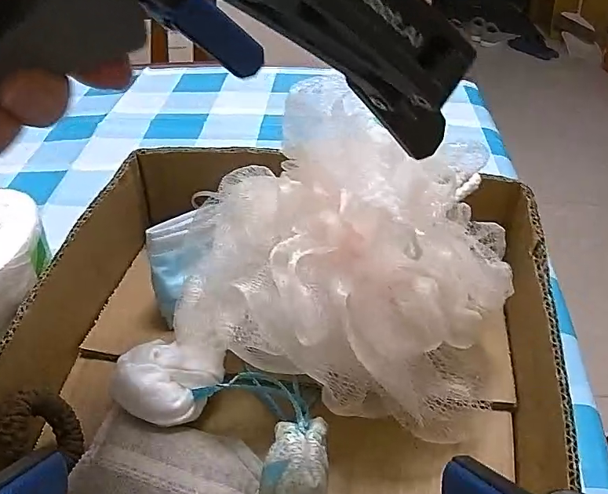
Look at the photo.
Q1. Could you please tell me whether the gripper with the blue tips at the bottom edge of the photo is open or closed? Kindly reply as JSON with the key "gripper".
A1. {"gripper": "open"}

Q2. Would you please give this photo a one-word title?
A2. Clutter

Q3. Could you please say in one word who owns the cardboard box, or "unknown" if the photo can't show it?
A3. Unknown

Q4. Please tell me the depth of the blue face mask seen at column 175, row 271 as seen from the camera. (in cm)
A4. The blue face mask seen at column 175, row 271 has a depth from the camera of 31.5 centimetres.

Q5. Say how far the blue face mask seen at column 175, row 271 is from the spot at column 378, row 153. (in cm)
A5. The distance from the blue face mask seen at column 175, row 271 to the spot at column 378, row 153 is 12.8 centimetres.

